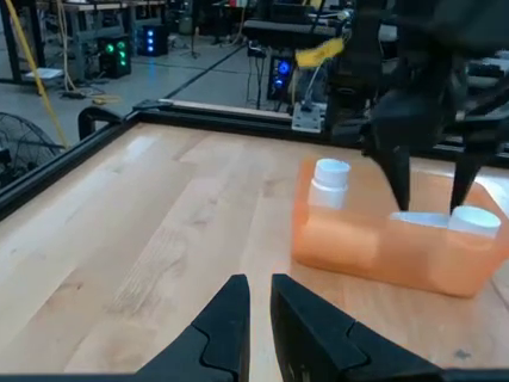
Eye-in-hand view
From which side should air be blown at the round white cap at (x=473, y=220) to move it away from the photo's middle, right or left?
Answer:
Left.
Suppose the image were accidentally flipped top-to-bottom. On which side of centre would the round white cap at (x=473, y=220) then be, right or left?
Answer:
Right.
